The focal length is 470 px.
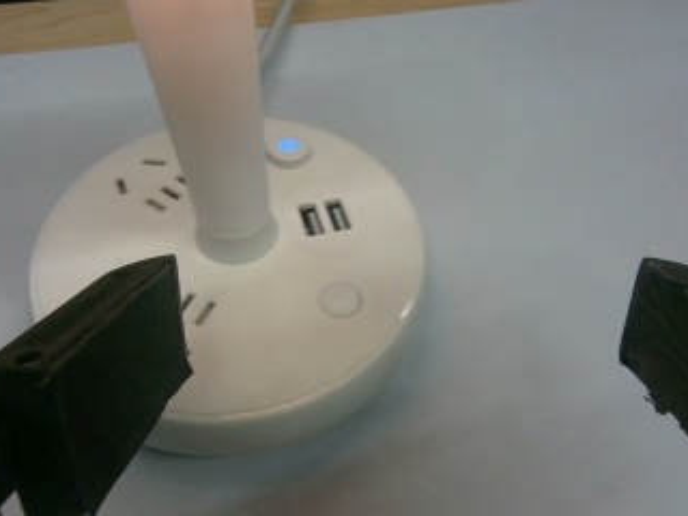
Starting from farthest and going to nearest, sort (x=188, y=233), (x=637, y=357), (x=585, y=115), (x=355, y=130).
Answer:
(x=585, y=115) > (x=355, y=130) > (x=188, y=233) > (x=637, y=357)

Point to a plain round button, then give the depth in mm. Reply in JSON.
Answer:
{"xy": [338, 297], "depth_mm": 133}

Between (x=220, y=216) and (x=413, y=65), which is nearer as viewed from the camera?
(x=220, y=216)

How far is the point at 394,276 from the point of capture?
5.47 inches

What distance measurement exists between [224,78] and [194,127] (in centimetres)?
1.4

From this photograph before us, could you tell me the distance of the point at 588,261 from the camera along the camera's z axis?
185mm

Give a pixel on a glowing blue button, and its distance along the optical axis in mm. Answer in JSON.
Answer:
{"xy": [289, 149], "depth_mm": 164}

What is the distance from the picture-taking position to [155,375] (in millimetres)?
82

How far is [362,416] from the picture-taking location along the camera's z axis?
14.2 centimetres

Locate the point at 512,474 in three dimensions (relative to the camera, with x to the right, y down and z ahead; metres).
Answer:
(0.050, 0.064, 0.135)

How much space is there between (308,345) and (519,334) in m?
0.081

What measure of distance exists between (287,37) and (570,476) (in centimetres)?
25.3

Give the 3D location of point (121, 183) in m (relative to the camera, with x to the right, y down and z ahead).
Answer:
(-0.071, -0.024, 0.152)

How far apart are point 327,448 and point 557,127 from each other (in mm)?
195

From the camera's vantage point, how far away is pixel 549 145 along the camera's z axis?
22.7 centimetres

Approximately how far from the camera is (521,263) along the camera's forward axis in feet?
0.595

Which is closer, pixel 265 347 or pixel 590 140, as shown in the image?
pixel 265 347

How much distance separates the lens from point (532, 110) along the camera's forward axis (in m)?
0.242

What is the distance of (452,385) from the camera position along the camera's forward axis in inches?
5.89
